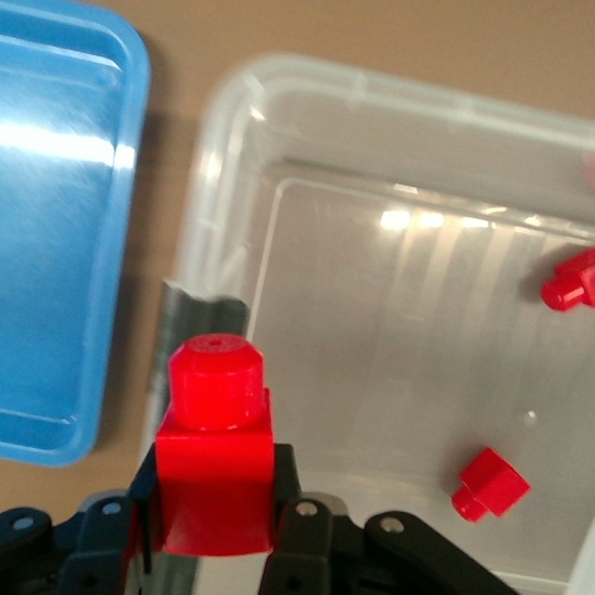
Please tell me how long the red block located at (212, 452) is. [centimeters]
6.1 centimeters

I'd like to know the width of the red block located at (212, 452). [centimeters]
3.1 centimeters

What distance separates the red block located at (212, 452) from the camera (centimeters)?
12.9 centimeters

